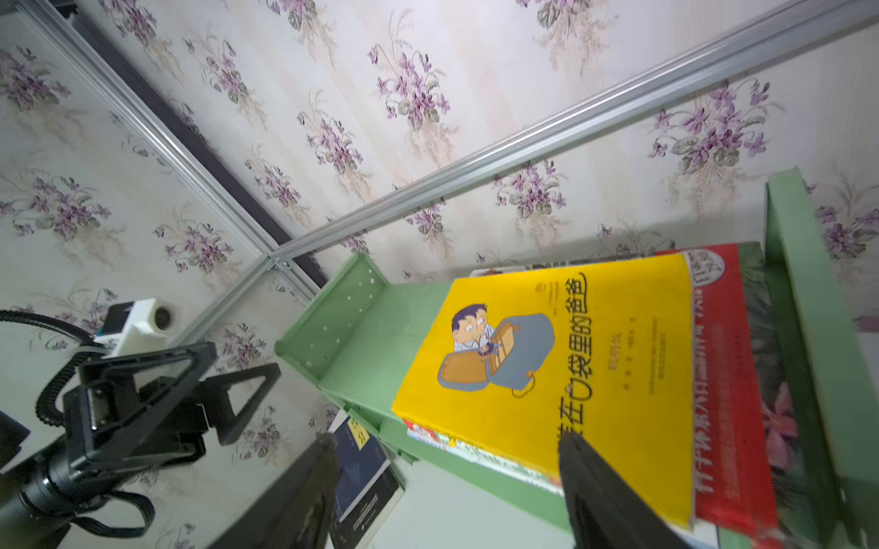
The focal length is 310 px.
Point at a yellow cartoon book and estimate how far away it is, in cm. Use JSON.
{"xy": [550, 351], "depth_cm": 22.5}
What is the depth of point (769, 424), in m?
0.151
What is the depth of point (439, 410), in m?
0.245
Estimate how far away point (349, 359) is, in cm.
46.2
